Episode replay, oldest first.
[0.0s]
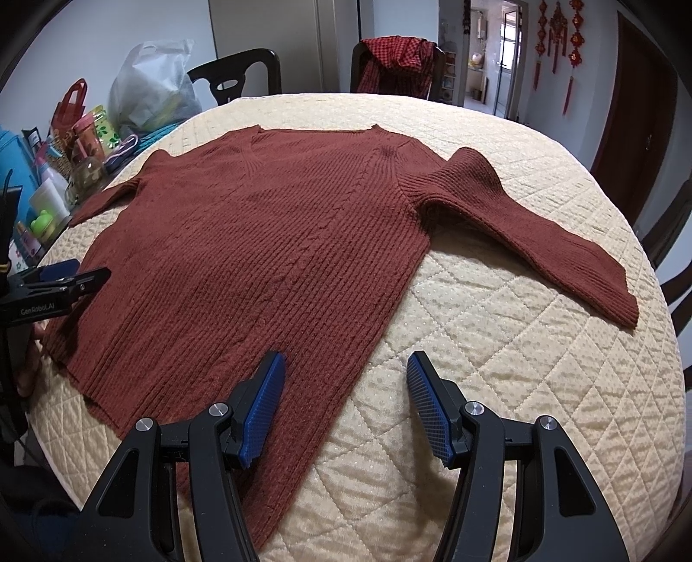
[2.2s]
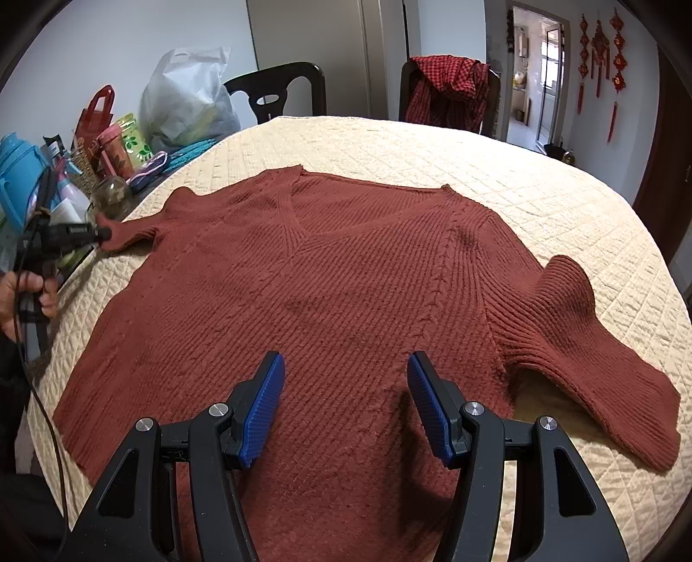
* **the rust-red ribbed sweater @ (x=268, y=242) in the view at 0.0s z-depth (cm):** 16.2
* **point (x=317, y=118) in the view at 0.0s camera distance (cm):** 36.9
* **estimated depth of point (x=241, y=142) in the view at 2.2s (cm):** 48.8
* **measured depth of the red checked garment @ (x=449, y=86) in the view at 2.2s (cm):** 62.1
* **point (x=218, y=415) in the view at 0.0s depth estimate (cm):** 7.1
